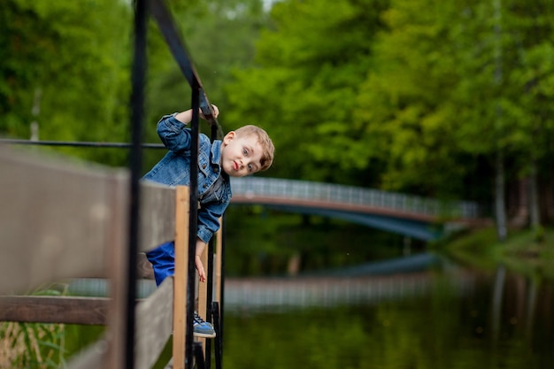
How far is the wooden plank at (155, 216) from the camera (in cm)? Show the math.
Edge pixels: (147, 180), (145, 252)
Real size ≈ 14.8 cm
Size in the image = √((147 − 145)² + (252 − 180)²) = 72 px
Focal length ≈ 1080 px
Distance from the camera = focal length × real size ÷ size in the image = 1080 × 14.8 ÷ 72 = 222.0 cm
